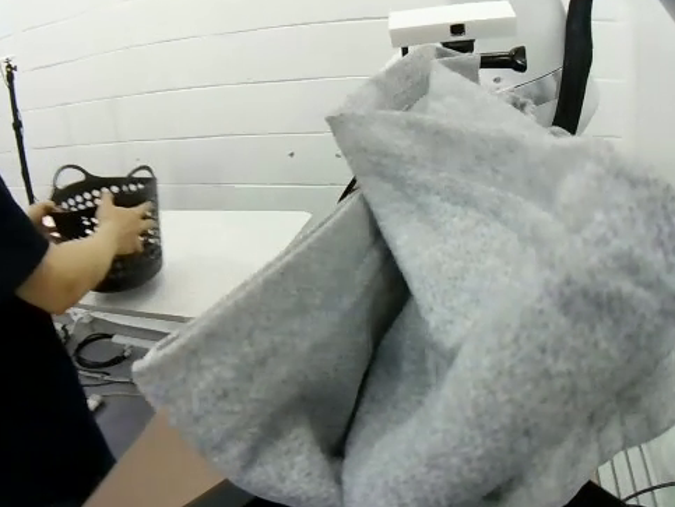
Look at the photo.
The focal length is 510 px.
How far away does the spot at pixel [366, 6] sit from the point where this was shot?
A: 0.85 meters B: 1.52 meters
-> B: 1.52 meters
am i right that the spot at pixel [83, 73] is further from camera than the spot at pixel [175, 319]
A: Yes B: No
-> A: Yes
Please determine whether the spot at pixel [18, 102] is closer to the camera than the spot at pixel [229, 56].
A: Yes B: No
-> B: No
